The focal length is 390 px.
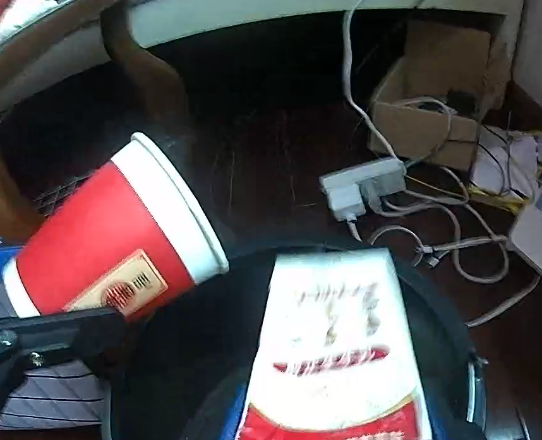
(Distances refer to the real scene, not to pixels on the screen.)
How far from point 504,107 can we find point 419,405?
36.00 inches

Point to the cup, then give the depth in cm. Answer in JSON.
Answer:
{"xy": [119, 244], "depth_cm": 13.3}

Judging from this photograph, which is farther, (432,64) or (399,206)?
(432,64)

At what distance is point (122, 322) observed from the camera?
132 mm

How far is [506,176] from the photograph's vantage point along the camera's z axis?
592 millimetres

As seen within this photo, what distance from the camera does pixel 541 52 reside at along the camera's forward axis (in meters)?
0.630

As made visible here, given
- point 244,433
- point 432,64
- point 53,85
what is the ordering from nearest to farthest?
point 244,433, point 53,85, point 432,64

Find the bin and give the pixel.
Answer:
(453,307)

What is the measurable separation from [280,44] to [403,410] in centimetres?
87.0

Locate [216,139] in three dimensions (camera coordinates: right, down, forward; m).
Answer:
(-0.127, -0.189, 0.882)

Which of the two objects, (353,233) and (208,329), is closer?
(208,329)

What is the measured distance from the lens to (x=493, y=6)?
64.9 centimetres

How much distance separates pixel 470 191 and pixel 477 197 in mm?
15

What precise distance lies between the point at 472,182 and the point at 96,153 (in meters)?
0.750

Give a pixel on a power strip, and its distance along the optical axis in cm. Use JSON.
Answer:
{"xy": [365, 181], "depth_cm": 60.4}

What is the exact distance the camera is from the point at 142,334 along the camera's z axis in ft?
0.859

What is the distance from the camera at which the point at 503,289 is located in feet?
1.560

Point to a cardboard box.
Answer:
(428,105)

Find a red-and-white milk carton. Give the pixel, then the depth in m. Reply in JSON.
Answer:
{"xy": [333, 389], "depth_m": 0.093}

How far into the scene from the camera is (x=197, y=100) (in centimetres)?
96.9

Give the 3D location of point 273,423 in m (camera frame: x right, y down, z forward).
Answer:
(0.000, 0.051, 0.088)

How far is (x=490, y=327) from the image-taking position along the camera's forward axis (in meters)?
0.441
